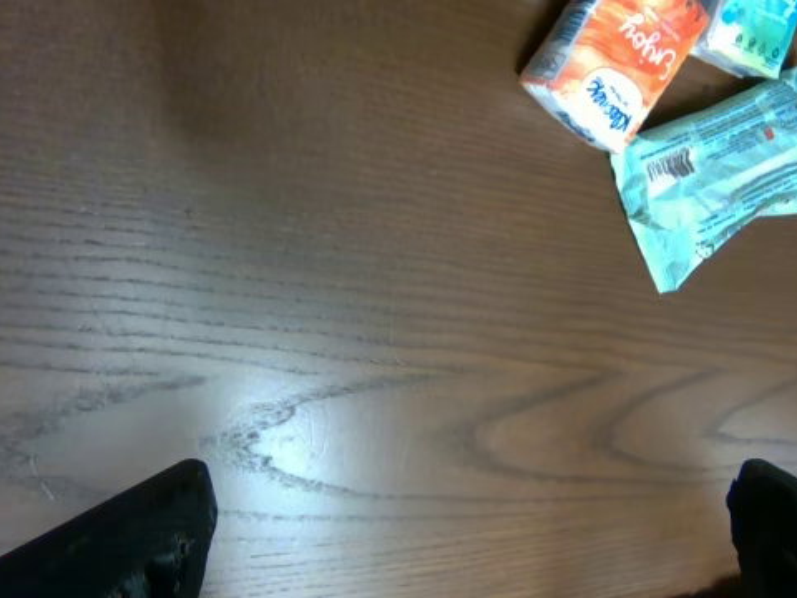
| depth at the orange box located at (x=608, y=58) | 21.8 cm |
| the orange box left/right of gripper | Right |
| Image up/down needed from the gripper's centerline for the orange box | Up |
